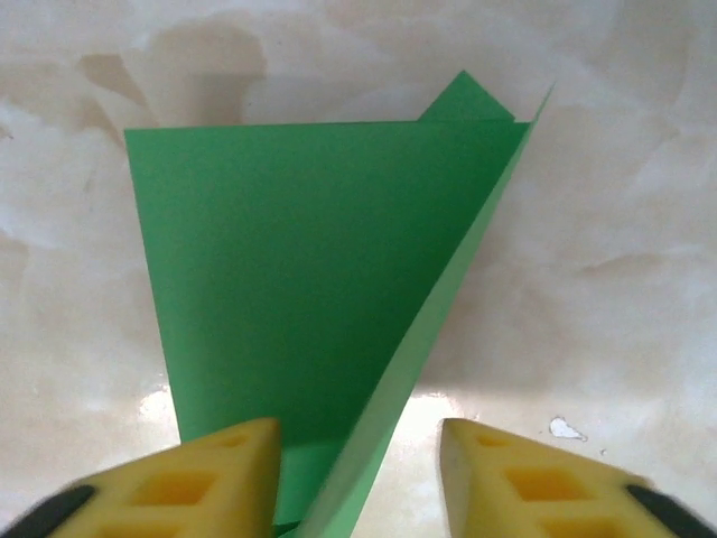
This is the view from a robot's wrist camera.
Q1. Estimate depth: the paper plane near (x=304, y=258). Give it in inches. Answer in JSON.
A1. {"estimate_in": 3.5}

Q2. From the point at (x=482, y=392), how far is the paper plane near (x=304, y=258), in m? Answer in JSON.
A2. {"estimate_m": 0.062}

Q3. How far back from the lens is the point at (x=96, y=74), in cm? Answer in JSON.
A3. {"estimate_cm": 9.6}

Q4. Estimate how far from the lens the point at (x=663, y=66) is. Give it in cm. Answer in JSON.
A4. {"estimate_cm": 10.1}

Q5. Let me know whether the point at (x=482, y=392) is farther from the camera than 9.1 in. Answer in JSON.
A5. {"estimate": false}

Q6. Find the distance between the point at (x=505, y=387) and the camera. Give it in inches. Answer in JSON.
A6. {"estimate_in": 4.6}

